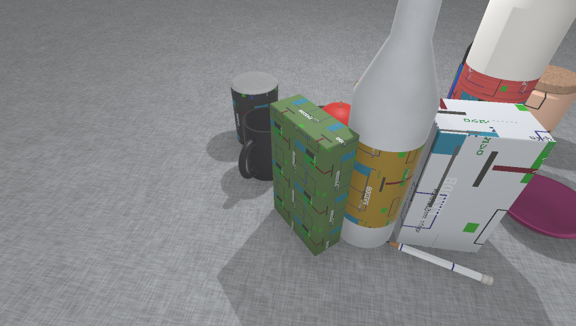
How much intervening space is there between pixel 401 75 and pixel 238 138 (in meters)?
0.336

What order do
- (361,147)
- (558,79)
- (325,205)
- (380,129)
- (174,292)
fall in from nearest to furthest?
(380,129)
(361,147)
(325,205)
(174,292)
(558,79)

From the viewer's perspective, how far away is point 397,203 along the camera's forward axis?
0.319 m

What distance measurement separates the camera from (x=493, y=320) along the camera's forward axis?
301 mm

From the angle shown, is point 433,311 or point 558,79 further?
point 558,79

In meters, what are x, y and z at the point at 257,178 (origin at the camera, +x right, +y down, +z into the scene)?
(-0.047, 0.023, 0.454)

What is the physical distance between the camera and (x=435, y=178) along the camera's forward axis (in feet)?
0.966

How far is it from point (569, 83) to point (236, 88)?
476 millimetres

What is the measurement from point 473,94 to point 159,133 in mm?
504

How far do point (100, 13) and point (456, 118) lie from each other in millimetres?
1335

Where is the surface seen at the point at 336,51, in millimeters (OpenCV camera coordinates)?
(138, -318, 853)

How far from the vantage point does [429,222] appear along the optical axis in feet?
1.102

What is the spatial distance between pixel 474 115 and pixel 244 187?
300 millimetres

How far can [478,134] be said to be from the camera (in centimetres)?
26.0

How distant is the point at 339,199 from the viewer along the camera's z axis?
0.311 metres

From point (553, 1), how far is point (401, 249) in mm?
308

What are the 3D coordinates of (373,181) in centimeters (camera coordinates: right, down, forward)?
(8.4, 1.8, 29.4)

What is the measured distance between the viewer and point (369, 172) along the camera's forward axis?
289 millimetres

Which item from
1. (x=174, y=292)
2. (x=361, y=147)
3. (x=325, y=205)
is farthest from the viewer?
(x=174, y=292)

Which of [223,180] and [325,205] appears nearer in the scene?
[325,205]

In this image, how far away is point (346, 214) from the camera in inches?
13.64

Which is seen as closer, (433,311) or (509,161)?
(509,161)

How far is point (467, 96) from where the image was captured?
405 millimetres
